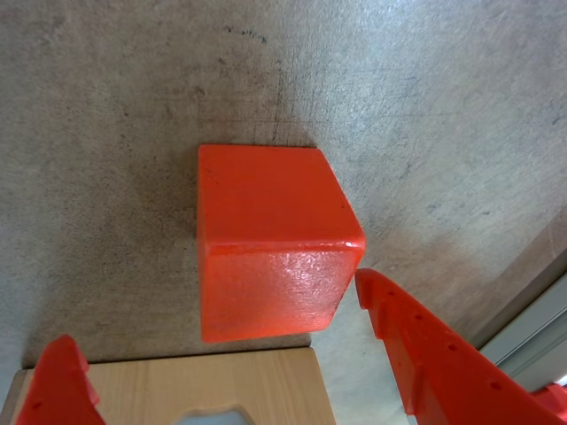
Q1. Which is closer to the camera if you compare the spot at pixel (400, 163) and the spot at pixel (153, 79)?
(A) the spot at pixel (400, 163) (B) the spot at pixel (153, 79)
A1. (B) the spot at pixel (153, 79)

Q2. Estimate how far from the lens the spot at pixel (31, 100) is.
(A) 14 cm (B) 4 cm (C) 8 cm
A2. (A) 14 cm

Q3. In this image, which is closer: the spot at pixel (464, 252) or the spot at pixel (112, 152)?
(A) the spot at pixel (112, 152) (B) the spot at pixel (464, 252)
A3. (A) the spot at pixel (112, 152)

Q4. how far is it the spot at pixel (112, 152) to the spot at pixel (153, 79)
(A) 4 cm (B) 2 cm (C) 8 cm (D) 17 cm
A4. (B) 2 cm

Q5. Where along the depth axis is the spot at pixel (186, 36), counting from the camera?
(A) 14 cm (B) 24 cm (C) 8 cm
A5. (A) 14 cm

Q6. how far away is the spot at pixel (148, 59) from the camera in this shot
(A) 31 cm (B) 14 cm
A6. (B) 14 cm

